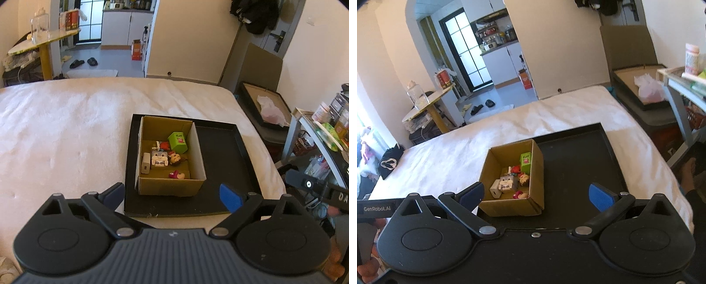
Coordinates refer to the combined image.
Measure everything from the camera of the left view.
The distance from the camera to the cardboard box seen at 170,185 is 34.9 cm.
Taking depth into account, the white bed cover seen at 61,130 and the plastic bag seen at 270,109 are 96.4 cm apart.
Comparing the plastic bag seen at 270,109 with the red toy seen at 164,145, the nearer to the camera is the red toy.
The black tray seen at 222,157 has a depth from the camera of 52.3 cm.
